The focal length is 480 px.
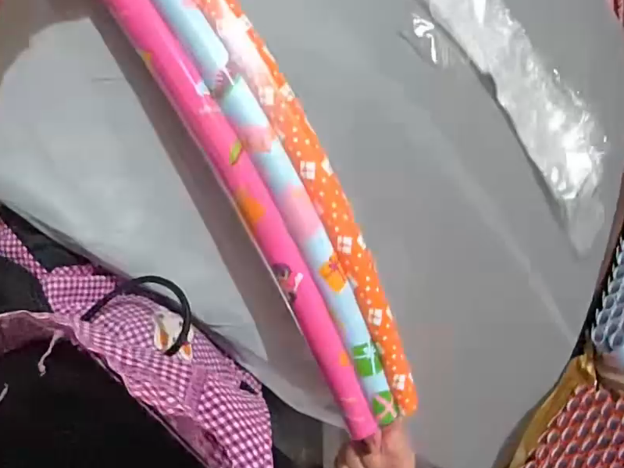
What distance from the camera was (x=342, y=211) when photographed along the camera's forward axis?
0.383 metres

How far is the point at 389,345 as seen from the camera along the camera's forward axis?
0.401 metres

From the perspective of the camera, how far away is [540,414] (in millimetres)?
654

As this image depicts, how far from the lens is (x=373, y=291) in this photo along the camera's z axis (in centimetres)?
39.3

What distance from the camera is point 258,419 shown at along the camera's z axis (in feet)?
0.927

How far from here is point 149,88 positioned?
363mm

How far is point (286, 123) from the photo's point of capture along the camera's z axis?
1.214 ft

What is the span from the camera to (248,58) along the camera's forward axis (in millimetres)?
361
